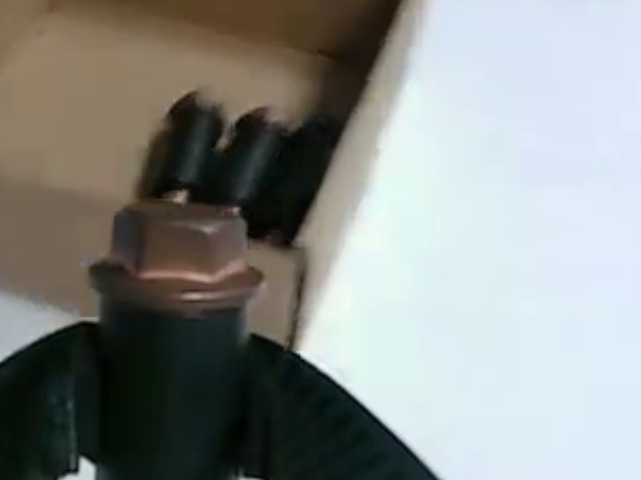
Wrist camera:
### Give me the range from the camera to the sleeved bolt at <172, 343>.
118 millimetres

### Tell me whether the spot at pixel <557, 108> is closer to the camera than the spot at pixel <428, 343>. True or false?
False

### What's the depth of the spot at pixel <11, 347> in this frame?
268 millimetres

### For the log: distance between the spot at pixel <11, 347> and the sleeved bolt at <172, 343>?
166 millimetres

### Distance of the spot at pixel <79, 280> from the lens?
268 millimetres

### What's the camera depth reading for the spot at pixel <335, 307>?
295 millimetres

